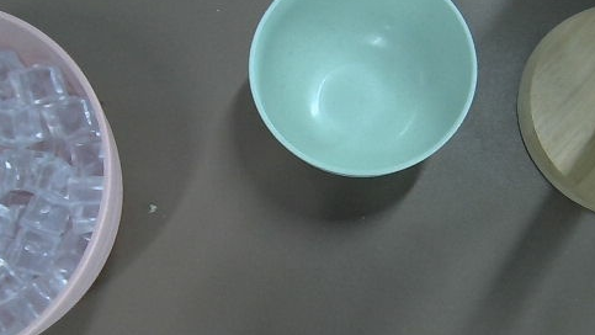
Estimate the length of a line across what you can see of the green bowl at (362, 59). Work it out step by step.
Real size ≈ 13.4 cm
Edges: (249, 68), (476, 68)
Size in pixels = 476 − 249 = 227 px
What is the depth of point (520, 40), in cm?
40.0
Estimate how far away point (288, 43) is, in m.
0.36
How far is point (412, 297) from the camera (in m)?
0.37
